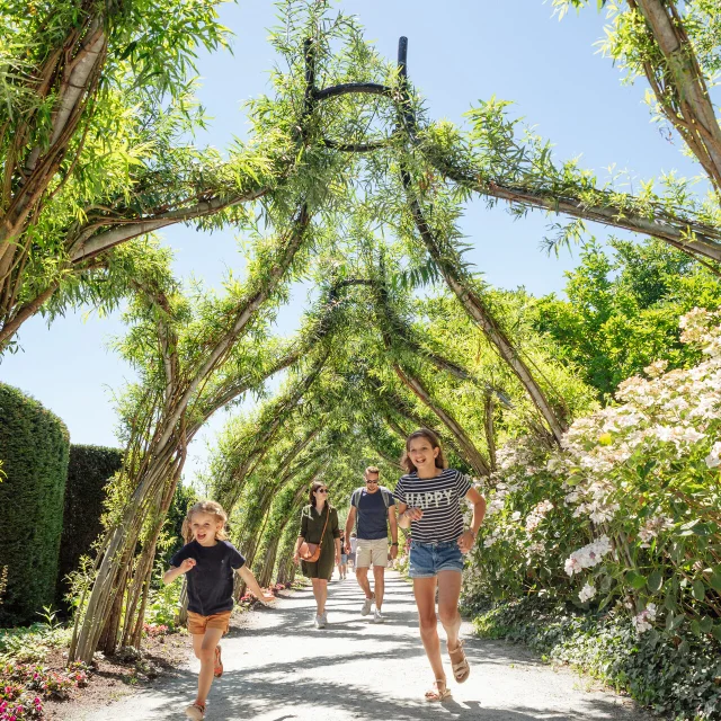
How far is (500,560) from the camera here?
23.6ft

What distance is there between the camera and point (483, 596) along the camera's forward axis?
30.5 feet

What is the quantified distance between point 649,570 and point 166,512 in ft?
13.2

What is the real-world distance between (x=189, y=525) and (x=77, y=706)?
123 cm

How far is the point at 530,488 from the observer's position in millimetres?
6891

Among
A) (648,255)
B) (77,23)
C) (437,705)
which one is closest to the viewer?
(77,23)

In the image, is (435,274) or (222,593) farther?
(435,274)

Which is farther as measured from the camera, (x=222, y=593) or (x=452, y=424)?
(x=452, y=424)

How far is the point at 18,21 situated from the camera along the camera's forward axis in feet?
8.55

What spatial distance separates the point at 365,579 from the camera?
378 inches

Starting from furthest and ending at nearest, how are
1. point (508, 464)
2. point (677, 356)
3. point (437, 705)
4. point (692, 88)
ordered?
point (677, 356), point (508, 464), point (437, 705), point (692, 88)

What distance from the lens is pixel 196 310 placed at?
613cm

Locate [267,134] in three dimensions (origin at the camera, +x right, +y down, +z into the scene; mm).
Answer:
(-581, -1412, 4652)

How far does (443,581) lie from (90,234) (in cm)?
264

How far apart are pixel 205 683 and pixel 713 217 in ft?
12.0

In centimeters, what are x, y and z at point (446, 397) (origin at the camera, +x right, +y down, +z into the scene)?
(123, 52, 1066)

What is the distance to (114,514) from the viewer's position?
18.6 feet

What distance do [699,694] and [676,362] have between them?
2032 centimetres

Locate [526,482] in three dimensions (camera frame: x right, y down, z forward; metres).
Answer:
(1.59, 1.17, 7.12)

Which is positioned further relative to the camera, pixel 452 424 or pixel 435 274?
pixel 452 424

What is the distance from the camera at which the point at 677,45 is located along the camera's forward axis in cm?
328

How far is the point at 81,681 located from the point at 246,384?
3440mm

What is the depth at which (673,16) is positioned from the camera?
335 centimetres
